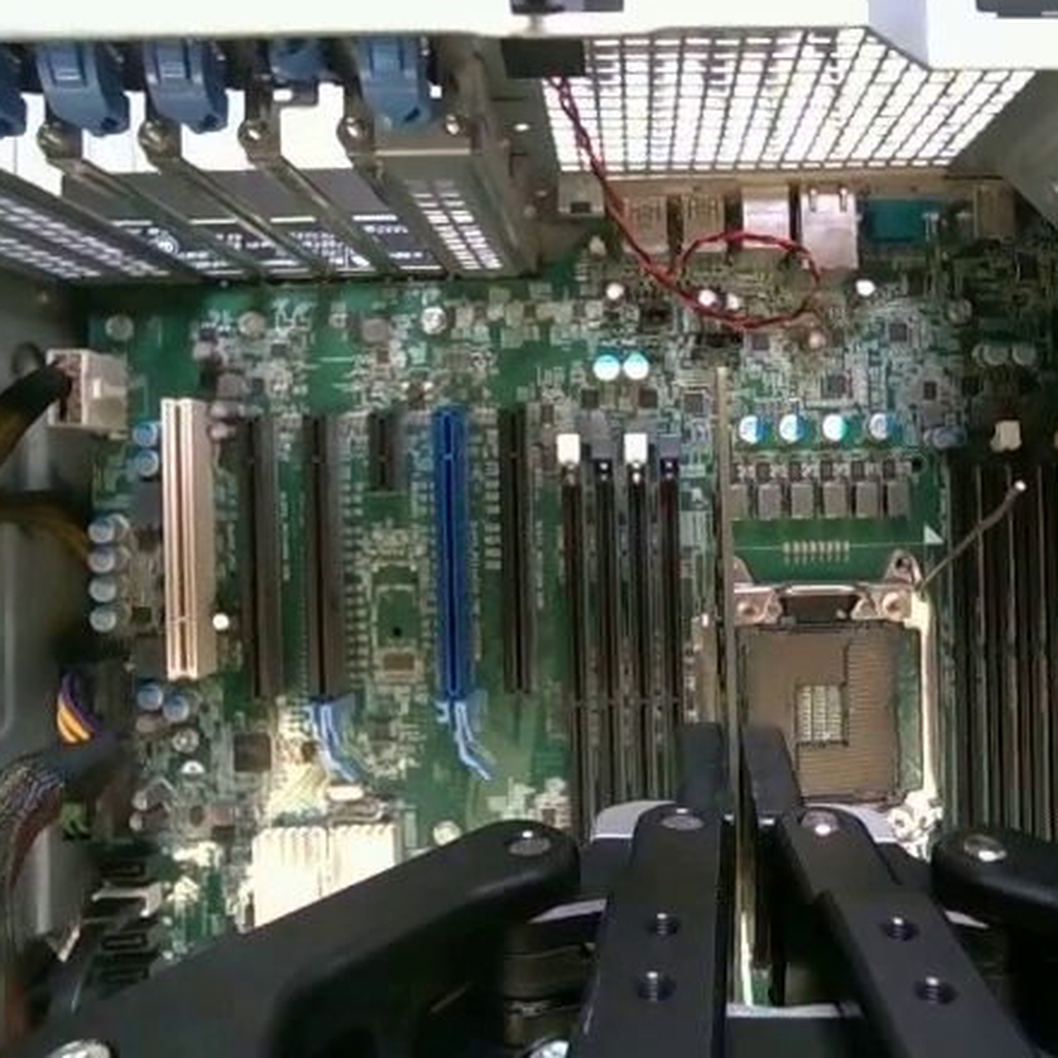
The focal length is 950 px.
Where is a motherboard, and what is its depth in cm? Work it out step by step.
Position in the image: (409, 588)
Opposite edges: (101, 639), (951, 537)
Span in pixels = √((951 - 101)² + (639 - 537)²) = 856 px
True span ≈ 27.8 cm
Depth = focal length × true span / span in pixels = 950 × 27.8 / 856 = 30.9 cm
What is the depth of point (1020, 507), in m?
0.309
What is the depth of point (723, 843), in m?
0.108
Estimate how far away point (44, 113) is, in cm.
19.3
